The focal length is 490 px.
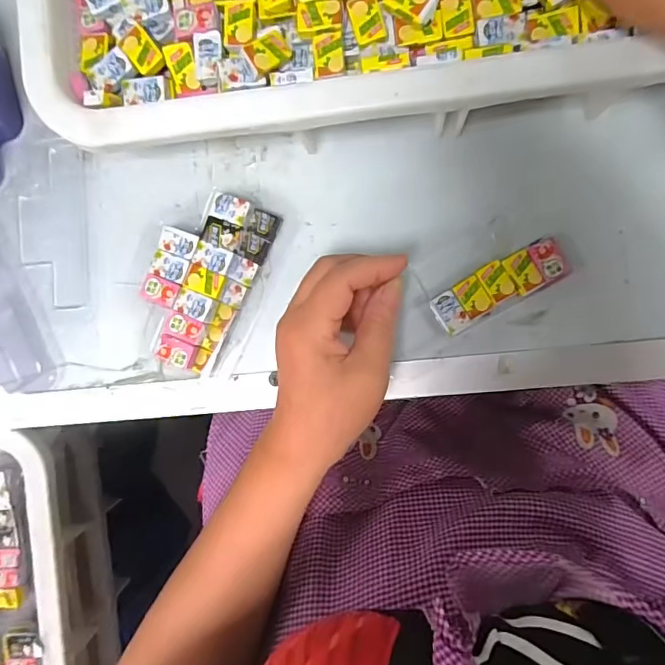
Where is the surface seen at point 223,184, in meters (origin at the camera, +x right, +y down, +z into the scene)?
(-0.075, -0.102, 0.341)

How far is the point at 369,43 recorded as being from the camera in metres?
0.266

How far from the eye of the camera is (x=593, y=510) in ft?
1.057

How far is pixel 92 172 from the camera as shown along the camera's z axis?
1.164ft

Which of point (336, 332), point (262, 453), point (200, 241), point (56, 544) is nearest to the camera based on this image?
point (336, 332)

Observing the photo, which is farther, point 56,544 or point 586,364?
point 56,544

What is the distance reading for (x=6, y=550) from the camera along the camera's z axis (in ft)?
1.391

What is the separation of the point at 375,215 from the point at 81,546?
1.556 feet

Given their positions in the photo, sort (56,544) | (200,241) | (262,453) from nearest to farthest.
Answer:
1. (262,453)
2. (200,241)
3. (56,544)

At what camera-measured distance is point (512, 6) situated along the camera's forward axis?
0.868ft

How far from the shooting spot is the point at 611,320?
0.306 metres

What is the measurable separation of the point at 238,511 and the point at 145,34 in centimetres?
28.3

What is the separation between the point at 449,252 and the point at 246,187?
14.5 centimetres

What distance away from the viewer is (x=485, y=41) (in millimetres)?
266

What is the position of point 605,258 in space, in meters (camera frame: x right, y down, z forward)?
(0.171, -0.047, 0.309)

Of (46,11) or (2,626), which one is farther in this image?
(2,626)

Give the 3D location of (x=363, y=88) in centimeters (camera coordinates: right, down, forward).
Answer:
(1.6, -12.8, 25.7)

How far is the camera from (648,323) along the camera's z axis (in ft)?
0.997

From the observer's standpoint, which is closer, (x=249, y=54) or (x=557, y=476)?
(x=249, y=54)

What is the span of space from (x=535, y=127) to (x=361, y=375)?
0.618 feet

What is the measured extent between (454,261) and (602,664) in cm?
22.0

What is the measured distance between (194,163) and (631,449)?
0.382m

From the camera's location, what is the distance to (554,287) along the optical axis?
1.011 feet
